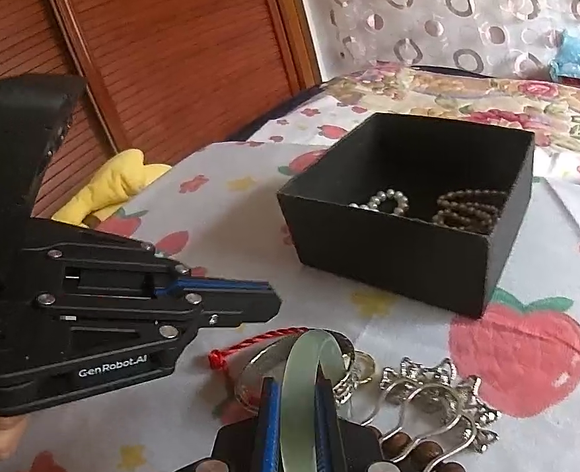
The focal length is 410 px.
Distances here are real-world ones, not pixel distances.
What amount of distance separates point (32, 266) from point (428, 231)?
177 millimetres

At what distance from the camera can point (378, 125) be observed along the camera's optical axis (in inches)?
11.95

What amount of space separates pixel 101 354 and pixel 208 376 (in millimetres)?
106

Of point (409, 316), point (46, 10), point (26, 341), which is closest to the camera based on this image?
point (26, 341)

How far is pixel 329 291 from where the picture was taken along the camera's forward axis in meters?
0.25

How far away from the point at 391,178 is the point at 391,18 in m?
1.97

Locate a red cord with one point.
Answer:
(279,334)

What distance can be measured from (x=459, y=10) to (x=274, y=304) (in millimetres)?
2024

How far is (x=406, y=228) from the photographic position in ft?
0.63

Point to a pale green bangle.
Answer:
[302,375]

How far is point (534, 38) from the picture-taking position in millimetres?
1510

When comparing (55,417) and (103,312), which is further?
(55,417)

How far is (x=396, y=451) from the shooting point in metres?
0.15

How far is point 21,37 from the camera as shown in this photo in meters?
0.67

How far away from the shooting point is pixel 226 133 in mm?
1183

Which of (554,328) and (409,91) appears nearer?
(554,328)

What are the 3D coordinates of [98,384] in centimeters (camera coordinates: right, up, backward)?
(-6.4, -4.7, -11.7)

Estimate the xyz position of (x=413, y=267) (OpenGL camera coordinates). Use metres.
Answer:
(0.064, -0.015, -0.205)

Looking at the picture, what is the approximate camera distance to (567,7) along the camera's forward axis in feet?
4.33
